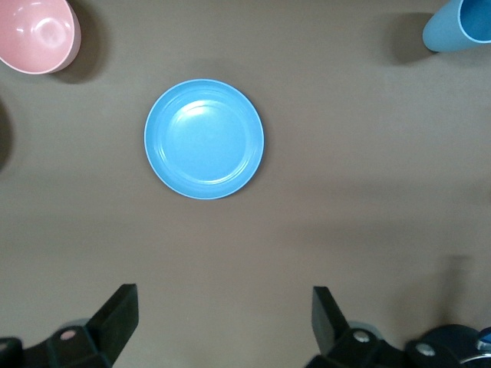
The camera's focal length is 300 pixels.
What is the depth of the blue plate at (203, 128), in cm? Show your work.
Physical span ≈ 20.0 cm
Edges: (204, 79), (204, 198)
Span in the image = 198 - 79 = 119 px
Depth = focal length · physical span / span in the image = 300 · 20.0 / 119 = 50.4 cm
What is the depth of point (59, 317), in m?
0.598
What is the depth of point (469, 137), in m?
0.506
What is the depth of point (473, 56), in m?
0.479
